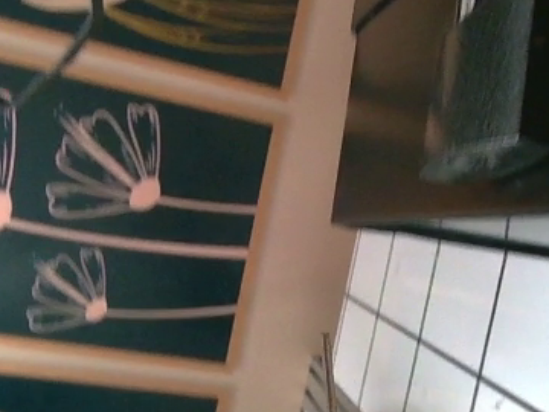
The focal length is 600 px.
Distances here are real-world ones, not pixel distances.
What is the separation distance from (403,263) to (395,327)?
0.061 meters

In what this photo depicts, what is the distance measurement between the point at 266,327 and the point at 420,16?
2.074 ft

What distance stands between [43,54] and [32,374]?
365 millimetres

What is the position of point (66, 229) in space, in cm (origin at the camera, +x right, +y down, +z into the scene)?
(-23.8, 2.8, 71.4)

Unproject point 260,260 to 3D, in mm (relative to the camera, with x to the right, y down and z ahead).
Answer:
(-17, 68, 755)

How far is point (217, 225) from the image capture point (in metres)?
0.745

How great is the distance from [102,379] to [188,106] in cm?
34.1

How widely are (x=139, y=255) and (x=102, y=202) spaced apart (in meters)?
0.075

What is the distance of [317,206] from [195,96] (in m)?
0.198

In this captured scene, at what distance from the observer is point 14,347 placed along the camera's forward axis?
2.317 ft

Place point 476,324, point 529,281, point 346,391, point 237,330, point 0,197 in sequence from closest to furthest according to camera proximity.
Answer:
point 529,281, point 476,324, point 346,391, point 0,197, point 237,330

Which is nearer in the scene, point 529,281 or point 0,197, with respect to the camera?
point 529,281

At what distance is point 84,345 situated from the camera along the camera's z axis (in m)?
0.722

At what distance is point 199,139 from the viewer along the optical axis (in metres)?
0.736

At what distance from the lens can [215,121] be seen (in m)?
0.739

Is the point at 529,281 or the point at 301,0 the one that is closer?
the point at 529,281

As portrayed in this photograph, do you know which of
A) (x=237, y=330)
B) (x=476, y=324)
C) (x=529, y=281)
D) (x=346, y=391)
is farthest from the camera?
(x=237, y=330)

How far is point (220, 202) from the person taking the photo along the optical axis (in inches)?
29.31

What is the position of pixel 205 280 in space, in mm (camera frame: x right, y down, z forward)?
(-84, 91, 746)

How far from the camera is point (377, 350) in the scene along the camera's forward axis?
22.83 inches

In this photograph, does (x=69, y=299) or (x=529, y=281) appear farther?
(x=69, y=299)

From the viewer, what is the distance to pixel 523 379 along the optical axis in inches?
13.92

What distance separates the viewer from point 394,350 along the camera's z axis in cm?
54.4
